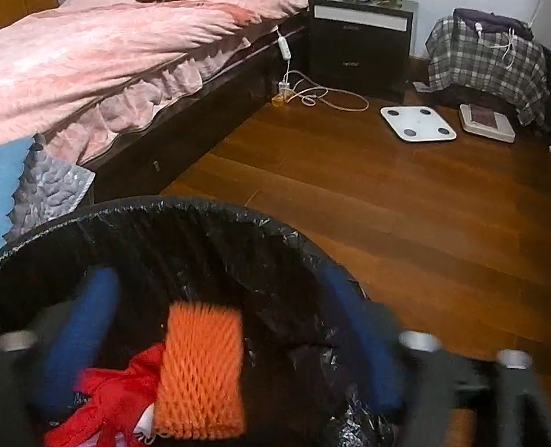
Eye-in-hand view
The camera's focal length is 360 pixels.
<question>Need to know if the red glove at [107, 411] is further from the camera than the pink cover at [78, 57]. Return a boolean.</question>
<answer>false</answer>
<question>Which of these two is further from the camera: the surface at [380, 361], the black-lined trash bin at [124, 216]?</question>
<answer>That would be the black-lined trash bin at [124, 216].</answer>
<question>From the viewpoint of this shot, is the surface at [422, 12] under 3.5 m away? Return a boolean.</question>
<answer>true</answer>
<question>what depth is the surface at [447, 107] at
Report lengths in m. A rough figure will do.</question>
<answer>Its depth is about 1.57 m.</answer>
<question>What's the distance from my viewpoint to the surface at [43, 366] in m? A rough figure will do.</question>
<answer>0.08 m or so.</answer>
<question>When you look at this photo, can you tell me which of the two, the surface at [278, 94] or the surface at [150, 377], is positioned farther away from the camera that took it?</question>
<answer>The surface at [278, 94] sits farther back.</answer>
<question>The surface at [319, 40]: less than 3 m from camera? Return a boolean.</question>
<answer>true</answer>
